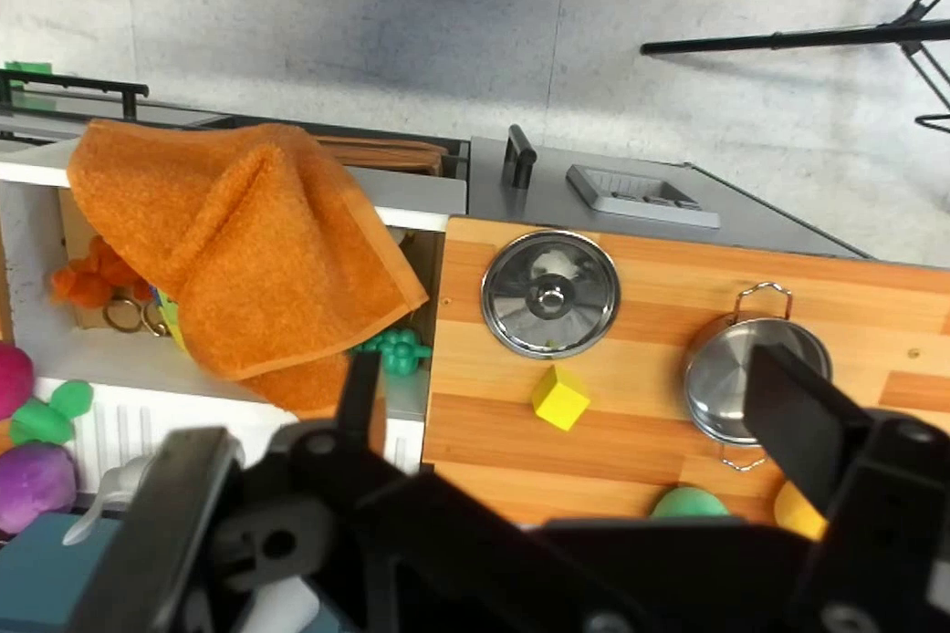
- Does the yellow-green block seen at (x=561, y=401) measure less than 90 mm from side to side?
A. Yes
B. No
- A
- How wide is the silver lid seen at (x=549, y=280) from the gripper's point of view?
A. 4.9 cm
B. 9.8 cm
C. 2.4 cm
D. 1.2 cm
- B
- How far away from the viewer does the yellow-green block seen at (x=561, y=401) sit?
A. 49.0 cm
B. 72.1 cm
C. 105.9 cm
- A
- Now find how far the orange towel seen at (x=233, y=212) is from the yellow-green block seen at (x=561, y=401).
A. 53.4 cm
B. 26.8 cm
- B
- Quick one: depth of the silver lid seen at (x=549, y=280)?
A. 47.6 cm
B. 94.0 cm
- A
